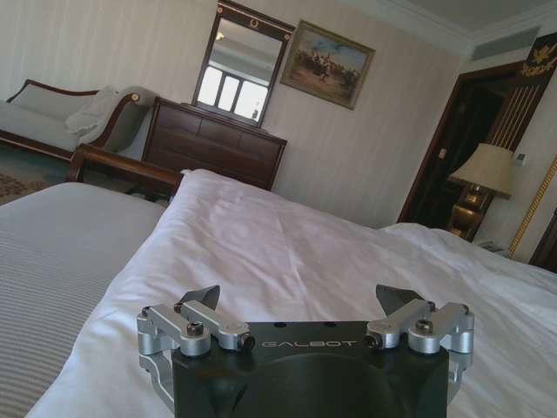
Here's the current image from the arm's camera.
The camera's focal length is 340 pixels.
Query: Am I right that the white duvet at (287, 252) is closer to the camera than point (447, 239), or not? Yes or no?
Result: Yes
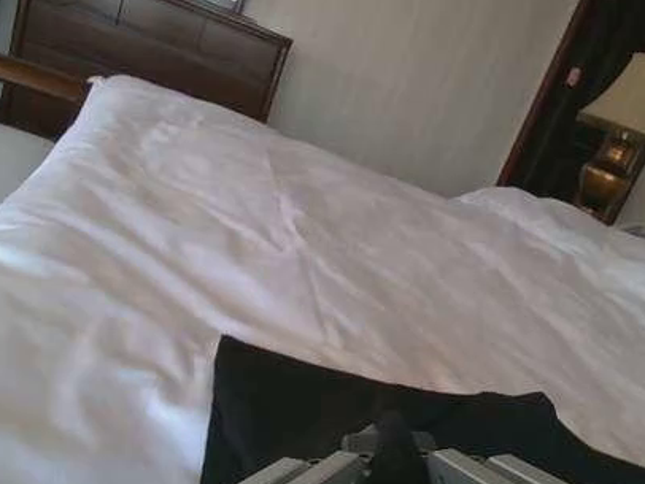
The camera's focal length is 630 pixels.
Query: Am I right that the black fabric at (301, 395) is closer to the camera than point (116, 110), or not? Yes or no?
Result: Yes
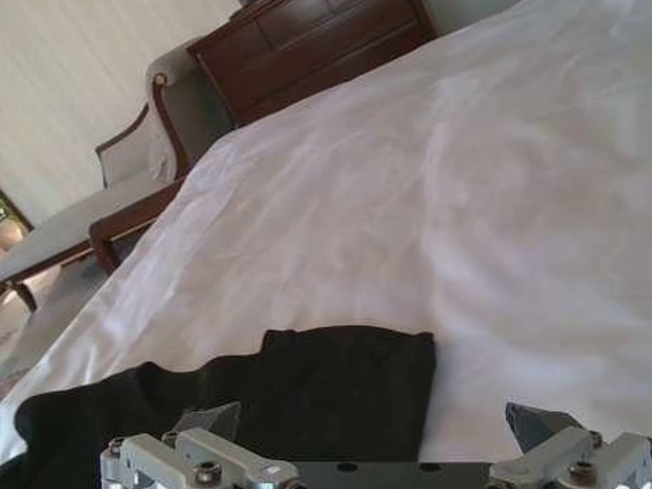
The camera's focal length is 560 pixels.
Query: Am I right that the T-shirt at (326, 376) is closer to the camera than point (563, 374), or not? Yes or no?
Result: No
